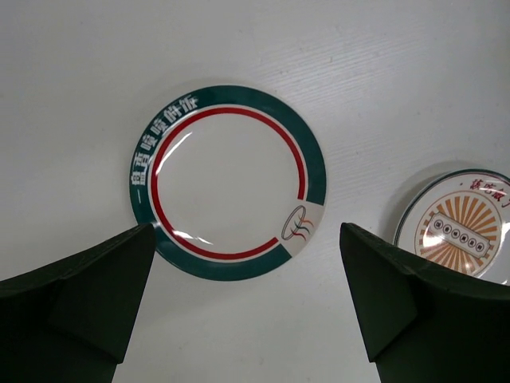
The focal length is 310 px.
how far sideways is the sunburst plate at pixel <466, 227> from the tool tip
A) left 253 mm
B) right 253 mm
B

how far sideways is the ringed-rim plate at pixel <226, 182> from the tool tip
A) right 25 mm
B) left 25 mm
B

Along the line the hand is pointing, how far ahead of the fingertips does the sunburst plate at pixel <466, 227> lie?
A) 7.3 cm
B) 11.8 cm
B

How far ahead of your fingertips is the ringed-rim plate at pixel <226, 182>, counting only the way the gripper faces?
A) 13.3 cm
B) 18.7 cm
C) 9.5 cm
A

